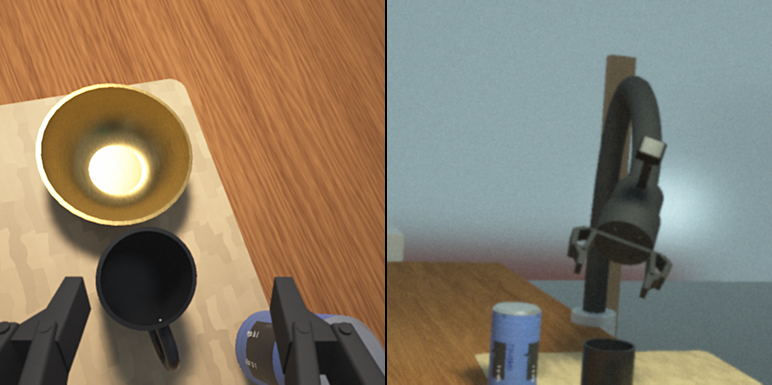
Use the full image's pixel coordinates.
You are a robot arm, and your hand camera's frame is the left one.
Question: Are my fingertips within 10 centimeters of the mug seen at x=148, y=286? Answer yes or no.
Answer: No

